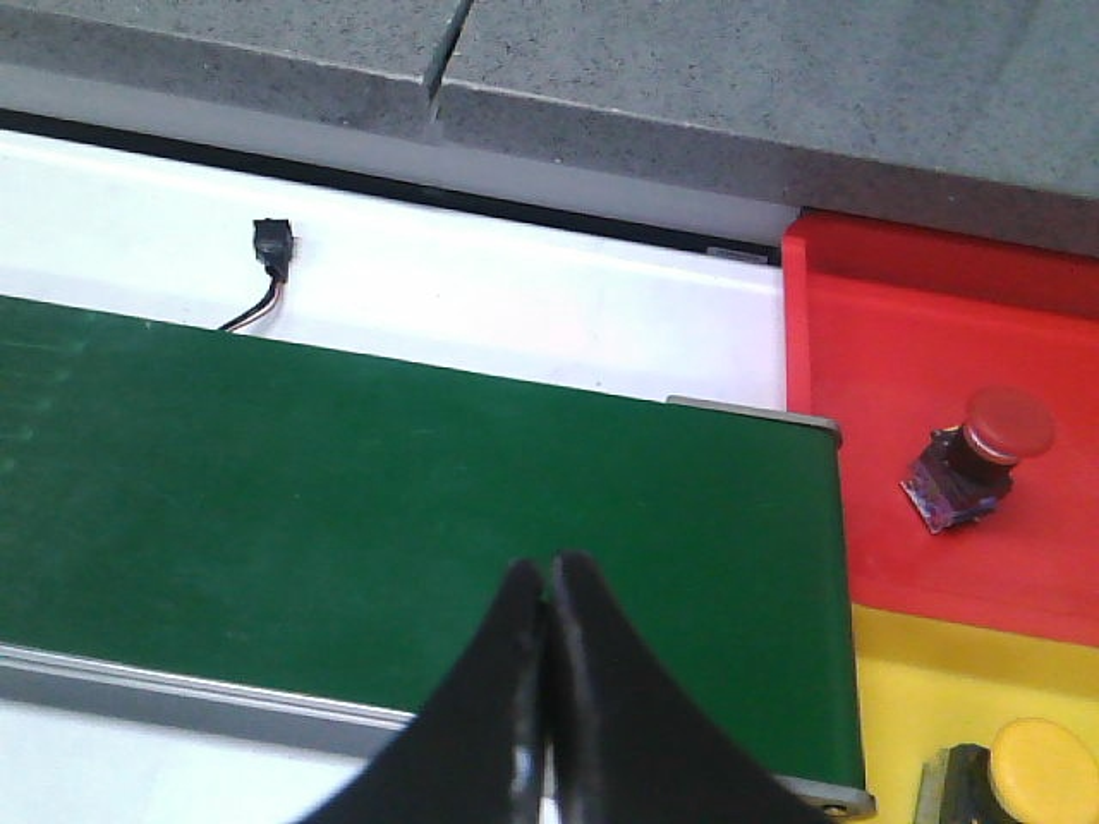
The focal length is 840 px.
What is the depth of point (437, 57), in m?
0.472
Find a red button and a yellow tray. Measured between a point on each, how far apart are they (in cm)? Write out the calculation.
Red button: pixel (1008, 419), depth ≈ 37.4 cm
Yellow tray: pixel (940, 685), depth ≈ 37.8 cm
Offset across the image ≈ 12.1 cm
Depth offset = 37.8 - 37.4 = 0.4 cm
Distance = sqrt(offset across the image^2 + depth offset^2) = sqrt(12.1^2 + 0.4^2) = 12.1 cm
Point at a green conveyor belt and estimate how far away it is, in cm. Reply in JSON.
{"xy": [284, 515], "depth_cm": 32.7}
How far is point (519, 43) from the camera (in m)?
0.486
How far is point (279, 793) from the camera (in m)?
0.333
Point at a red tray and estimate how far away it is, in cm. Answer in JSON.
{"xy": [905, 318], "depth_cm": 51.5}
